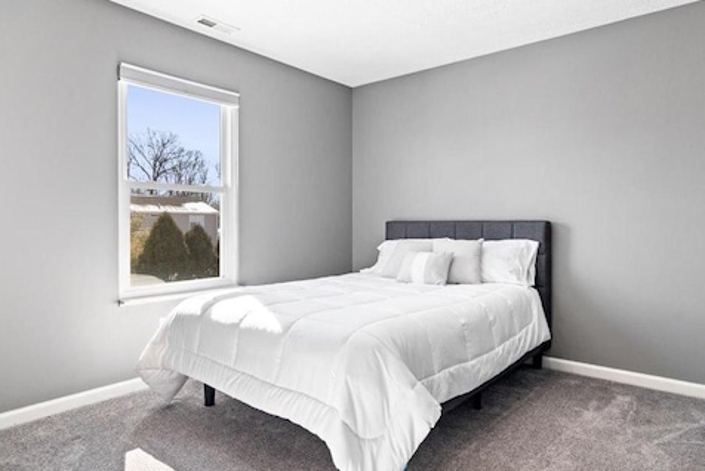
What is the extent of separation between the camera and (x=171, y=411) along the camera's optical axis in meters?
2.81

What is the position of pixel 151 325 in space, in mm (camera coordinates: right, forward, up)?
(-1457, 3269, -648)

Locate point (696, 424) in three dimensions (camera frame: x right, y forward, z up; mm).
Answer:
(2005, 2566, -1096)

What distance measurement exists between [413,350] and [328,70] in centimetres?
325

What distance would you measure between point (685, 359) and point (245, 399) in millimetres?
2956

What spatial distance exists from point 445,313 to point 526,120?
215 centimetres

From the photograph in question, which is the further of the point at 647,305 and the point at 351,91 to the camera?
the point at 351,91

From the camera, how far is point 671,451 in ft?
7.45

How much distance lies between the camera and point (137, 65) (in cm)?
316

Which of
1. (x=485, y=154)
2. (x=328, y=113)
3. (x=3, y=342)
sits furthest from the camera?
(x=328, y=113)

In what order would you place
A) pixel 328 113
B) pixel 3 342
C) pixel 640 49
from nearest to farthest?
pixel 3 342
pixel 640 49
pixel 328 113

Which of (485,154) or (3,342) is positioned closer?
(3,342)

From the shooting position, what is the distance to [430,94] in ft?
14.2

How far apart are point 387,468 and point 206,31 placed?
11.0 ft

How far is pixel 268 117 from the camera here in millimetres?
4093

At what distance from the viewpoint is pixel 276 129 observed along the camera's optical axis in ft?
13.7

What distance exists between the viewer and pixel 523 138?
375cm

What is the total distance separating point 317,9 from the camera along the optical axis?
313 cm

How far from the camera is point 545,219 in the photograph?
144 inches

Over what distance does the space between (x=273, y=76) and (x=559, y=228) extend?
2888mm

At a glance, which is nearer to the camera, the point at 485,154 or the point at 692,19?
the point at 692,19

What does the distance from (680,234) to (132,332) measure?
3910mm

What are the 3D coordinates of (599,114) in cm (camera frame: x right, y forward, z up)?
(192, 336, 94)
